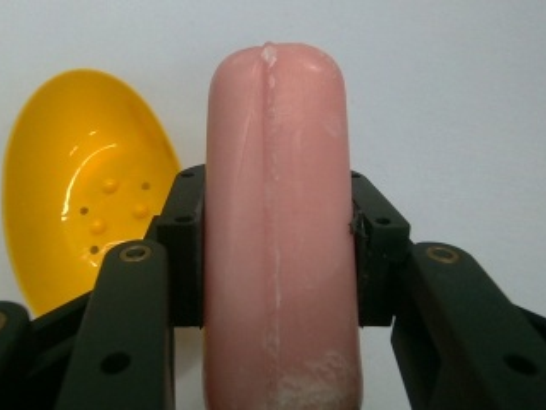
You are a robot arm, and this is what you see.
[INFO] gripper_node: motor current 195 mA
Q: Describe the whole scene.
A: Two black jaws reach in from the bottom and close on the sides of a rounded pink bar that has a seam down its length and some whitish marks. To the left is a shiny yellow oval dish with small holes and bumps in it. The background is a plain, pale surface.
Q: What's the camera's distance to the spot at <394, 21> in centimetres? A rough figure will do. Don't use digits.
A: Twenty-six centimetres
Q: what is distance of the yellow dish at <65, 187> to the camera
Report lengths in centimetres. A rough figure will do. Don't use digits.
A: Seventeen centimetres
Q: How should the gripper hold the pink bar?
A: Squeeze it gently by its sides, firmly enough that it doesn't slip but not so hard that it gets dented.
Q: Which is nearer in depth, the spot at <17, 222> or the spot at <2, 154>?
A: The spot at <17, 222>
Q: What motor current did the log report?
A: The log reported a motor current of 195 mA.
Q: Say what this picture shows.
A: A black gripper is holding a rounded pink bar, with an oval yellow dish on a pale surface to the left.
